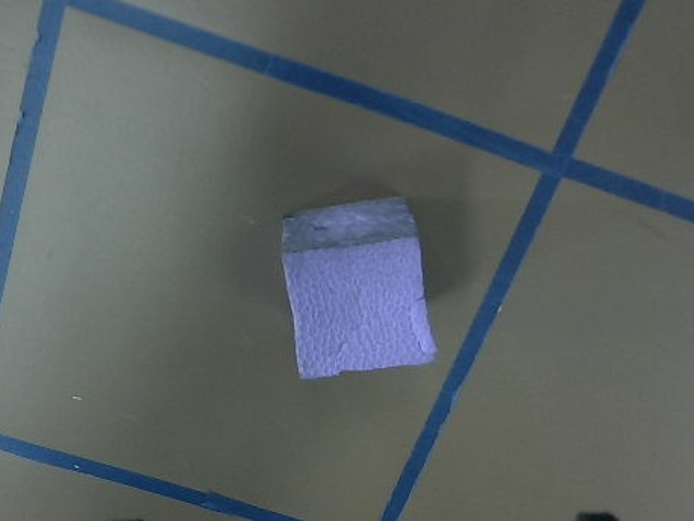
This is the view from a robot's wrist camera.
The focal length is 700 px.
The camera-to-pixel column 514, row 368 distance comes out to 358 mm.
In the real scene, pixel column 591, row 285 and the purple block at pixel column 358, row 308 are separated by 126 mm, point to point.
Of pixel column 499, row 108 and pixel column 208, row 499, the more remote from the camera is pixel column 208, row 499.
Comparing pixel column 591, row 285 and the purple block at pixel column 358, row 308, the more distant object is pixel column 591, row 285.
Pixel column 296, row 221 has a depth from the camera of 325 mm.
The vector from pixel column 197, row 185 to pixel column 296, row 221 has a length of 49 mm.
